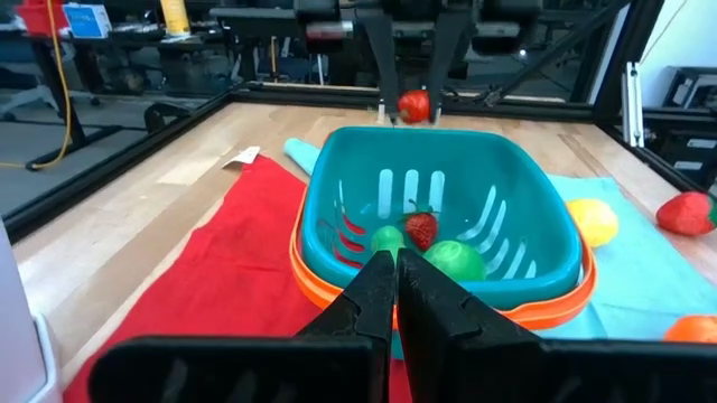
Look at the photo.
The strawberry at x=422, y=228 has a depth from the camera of 33.0 cm.
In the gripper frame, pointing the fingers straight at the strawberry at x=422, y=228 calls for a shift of 4.4 cm right and 7.7 cm down.
